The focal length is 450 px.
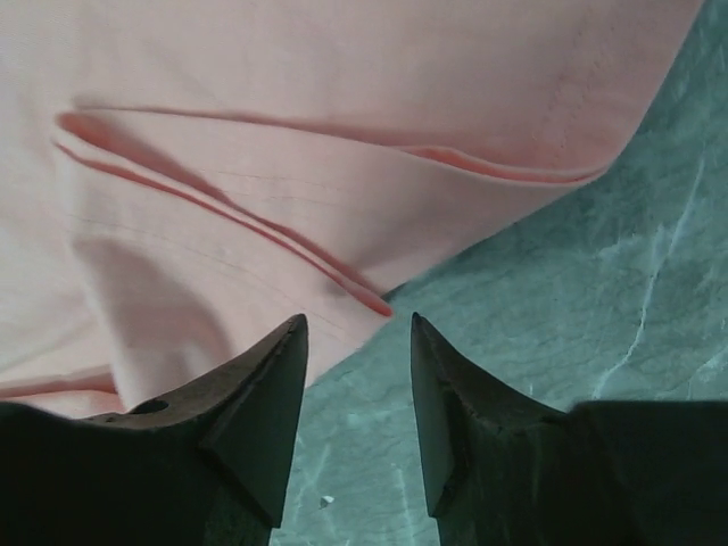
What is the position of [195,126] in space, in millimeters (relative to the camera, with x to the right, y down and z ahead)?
(-57, -46, 144)

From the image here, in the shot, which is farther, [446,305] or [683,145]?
[446,305]

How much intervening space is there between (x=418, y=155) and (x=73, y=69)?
0.365 ft

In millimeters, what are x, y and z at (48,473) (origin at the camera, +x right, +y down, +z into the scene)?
(-27, 17, 37)

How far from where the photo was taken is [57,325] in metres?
0.209

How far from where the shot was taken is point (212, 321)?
0.594 ft

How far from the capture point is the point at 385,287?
0.164 metres

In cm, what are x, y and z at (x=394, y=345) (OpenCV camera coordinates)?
(0.9, 3.1, 18.6)

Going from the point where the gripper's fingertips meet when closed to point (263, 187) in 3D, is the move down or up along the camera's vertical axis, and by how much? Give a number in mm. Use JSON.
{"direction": "up", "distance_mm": 47}

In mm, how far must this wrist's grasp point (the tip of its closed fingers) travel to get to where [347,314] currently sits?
20

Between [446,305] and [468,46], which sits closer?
[468,46]

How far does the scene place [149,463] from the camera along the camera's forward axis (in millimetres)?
49

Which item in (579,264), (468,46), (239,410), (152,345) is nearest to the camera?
(239,410)

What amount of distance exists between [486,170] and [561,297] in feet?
0.207

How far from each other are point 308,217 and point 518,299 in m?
0.081

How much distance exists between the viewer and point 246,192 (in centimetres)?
15.4

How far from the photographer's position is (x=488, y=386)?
3.47 inches

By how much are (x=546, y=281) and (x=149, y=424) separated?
135mm

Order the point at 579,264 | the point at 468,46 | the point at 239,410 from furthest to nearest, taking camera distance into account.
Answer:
the point at 579,264, the point at 468,46, the point at 239,410

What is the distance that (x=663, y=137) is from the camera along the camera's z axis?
12.6cm

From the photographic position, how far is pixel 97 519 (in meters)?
0.044

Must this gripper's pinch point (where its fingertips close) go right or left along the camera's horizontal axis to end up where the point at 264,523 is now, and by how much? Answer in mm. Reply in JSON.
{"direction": "left", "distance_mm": 18}

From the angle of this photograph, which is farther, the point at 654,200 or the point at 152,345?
the point at 152,345

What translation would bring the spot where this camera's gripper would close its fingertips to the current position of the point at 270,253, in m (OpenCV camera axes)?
(-0.032, -0.025, 0.014)

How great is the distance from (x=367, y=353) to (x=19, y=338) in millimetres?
174

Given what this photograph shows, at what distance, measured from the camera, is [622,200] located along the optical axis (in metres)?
0.138

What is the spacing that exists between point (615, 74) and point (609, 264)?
0.062 metres
